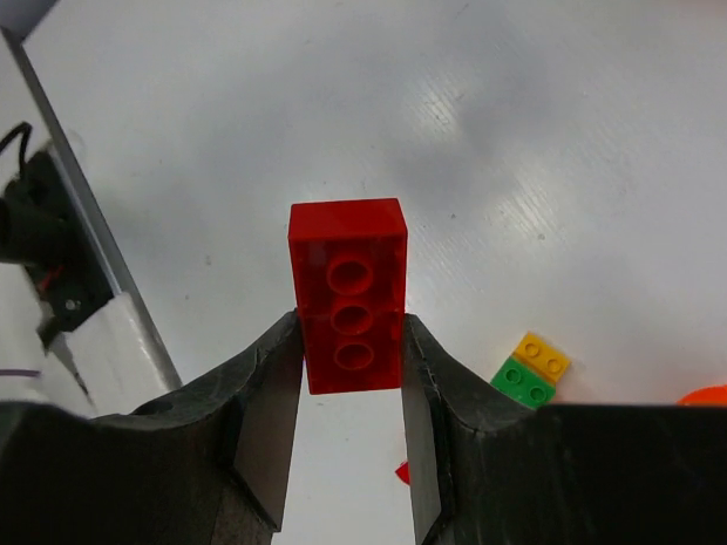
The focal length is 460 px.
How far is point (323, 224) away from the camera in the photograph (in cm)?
12.6

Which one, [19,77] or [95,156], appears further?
[19,77]

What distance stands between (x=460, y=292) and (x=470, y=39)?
19.3 centimetres

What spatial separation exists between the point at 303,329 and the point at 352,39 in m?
0.325

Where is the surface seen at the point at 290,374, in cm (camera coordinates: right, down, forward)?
(-1.9, 2.7, 12.2)

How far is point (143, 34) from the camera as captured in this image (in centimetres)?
47.8

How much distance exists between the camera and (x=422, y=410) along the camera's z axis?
0.272ft

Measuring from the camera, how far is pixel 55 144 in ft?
1.644

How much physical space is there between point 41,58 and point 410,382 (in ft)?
2.112

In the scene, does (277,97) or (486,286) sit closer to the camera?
(486,286)

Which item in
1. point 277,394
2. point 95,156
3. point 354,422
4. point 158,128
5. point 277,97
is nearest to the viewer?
point 277,394

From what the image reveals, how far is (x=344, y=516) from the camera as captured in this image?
351mm

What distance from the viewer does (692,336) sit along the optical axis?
0.278m

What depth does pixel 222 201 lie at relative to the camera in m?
0.419

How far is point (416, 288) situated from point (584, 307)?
11.5 cm

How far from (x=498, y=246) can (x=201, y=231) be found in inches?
10.47

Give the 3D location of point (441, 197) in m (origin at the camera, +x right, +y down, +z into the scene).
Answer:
(0.058, -0.056, 0.344)

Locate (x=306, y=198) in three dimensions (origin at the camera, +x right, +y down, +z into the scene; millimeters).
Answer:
(-48, -62, 387)

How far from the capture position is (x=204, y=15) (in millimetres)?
448

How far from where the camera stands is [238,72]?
16.76 inches

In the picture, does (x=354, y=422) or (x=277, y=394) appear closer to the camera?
(x=277, y=394)

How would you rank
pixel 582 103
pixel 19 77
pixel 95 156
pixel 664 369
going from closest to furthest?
1. pixel 664 369
2. pixel 582 103
3. pixel 95 156
4. pixel 19 77

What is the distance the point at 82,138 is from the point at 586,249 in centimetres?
51.0
